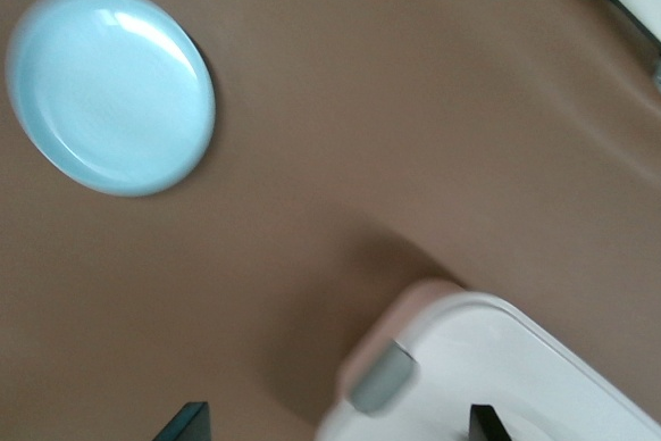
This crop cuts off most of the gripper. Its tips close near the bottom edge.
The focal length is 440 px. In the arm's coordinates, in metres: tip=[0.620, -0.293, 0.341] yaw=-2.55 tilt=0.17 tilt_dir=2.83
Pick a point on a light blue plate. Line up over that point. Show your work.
Light blue plate: at (109, 85)
Going straight down, the gripper lands at: (325, 251)
Error right in the picture: about -0.207 m
Error up in the picture: about 0.179 m
Picture right, in the arm's axes = (cos(yaw), sin(yaw)) = (cos(-2.55), sin(-2.55)) = (-0.830, -0.558)
Picture up, in the arm's axes = (-sin(yaw), cos(yaw)) = (0.558, -0.830)
Move = error right * picture right + error up * picture up = -0.207 * (-0.830, -0.558) + 0.179 * (0.558, -0.830) = (0.272, -0.033) m
Target = tip + move = (0.620, -0.293) + (0.272, -0.033) = (0.892, -0.326) m
Length of the move = sqrt(0.272^2 + (-0.033)^2) = 0.274 m
Already lined up (within 0.02 m)? 0.274 >= 0.02, so no
